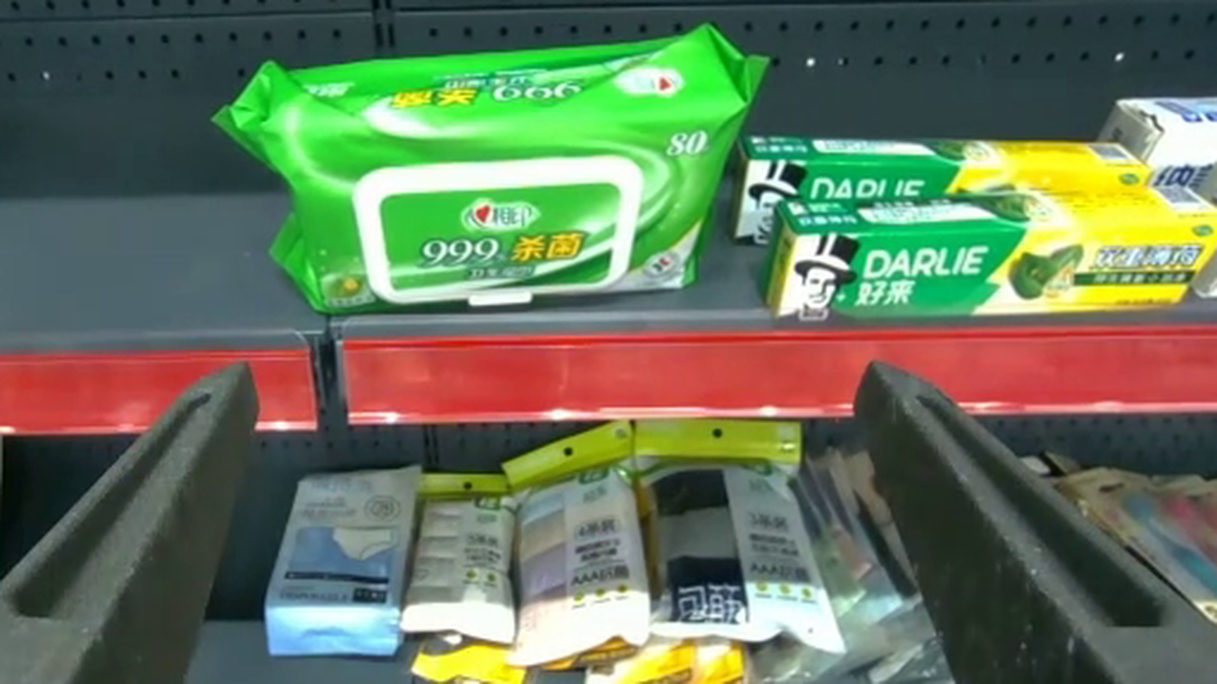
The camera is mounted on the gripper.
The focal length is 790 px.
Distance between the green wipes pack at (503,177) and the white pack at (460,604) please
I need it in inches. 18.3
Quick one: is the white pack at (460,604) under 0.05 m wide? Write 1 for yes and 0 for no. 0
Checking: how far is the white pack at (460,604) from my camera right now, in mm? 681
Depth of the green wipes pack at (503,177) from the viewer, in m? 0.294
